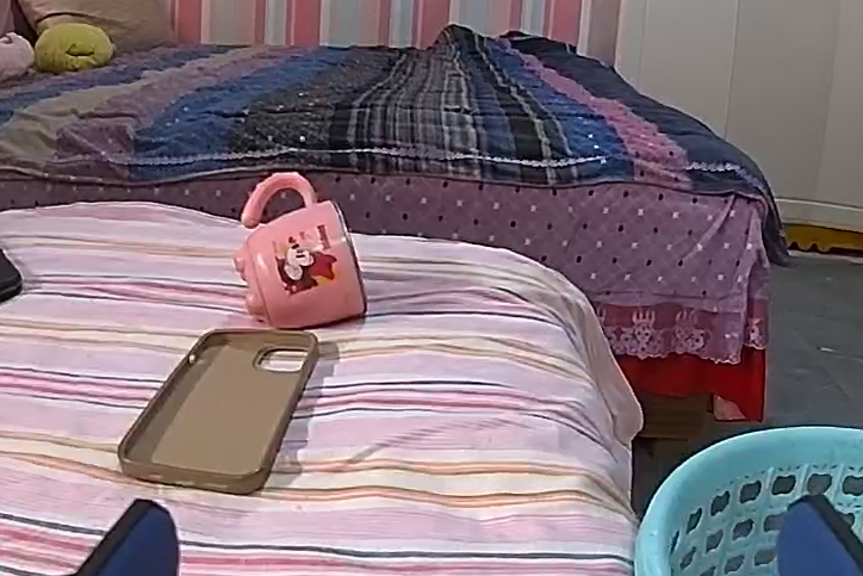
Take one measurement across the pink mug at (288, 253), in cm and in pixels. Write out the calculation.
Physical span ~ 7.6 cm
Opposite edges: (236, 269), (348, 235)
Apparent span = sqrt((348 - 236)**2 + (269 - 235)**2) = 117 px
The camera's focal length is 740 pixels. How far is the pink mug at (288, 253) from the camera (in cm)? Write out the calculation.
Distance = focal length * physical span / apparent span = 740 * 7.6 / 117 = 48.1 cm
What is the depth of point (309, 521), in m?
0.295
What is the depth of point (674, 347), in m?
1.075
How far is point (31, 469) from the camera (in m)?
0.299
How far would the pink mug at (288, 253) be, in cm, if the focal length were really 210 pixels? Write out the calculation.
Distance = focal length * physical span / apparent span = 210 * 7.6 / 117 = 13.6 cm
